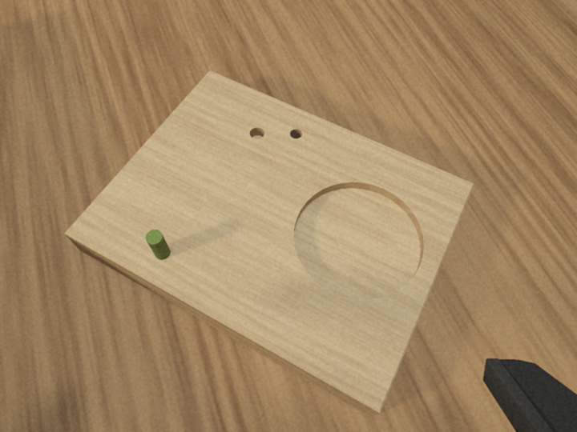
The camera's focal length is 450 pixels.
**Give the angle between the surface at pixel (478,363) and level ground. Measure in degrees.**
0°

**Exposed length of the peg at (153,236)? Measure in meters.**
0.011 m

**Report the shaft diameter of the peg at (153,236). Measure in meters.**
0.004 m

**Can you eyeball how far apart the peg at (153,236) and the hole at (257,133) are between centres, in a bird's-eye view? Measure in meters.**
0.051 m

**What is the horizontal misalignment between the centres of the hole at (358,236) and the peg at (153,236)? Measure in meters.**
0.058 m

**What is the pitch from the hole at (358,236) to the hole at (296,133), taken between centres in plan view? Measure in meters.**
0.043 m

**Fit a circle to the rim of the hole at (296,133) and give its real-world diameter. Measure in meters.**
0.004 m

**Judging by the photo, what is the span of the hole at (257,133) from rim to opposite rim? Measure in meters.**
0.005 m

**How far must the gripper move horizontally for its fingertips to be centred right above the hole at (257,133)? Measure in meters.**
0.082 m

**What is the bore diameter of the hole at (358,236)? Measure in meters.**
0.039 m

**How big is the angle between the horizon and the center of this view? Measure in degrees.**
61°

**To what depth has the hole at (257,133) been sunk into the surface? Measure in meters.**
0.004 m

